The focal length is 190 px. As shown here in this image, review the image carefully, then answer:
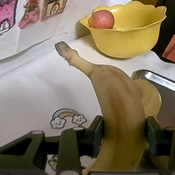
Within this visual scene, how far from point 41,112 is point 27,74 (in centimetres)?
8.7

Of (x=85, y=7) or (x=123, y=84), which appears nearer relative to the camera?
(x=123, y=84)

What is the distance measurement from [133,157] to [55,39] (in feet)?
1.13

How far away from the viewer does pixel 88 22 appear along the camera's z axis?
46.1 cm

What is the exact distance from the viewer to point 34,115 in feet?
0.87

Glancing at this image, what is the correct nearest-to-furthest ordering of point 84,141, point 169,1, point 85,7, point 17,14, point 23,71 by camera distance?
point 84,141 < point 17,14 < point 23,71 < point 85,7 < point 169,1

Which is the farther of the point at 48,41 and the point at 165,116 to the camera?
the point at 48,41

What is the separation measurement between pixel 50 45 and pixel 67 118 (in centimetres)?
19.0

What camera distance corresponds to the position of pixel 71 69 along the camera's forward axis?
378 mm

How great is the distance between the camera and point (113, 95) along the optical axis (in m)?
0.15

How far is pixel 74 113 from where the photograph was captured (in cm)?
29.1

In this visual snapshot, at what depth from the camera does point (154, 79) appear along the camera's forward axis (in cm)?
43.6

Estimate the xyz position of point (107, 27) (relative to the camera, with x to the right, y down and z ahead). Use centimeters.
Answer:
(4.7, -14.6, 44.4)

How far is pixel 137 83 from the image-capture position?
339 millimetres

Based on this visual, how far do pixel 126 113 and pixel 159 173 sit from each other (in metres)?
0.07

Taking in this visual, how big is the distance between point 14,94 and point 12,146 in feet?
0.67

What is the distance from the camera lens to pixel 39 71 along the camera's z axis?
342mm

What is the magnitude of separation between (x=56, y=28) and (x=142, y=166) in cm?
31.2

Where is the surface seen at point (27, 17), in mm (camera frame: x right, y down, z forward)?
(-100, -108, 279)

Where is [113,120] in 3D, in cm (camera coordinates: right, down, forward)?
(1.8, 2.4, 13.3)

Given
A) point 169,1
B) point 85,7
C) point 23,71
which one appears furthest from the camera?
point 169,1

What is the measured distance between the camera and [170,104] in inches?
14.95
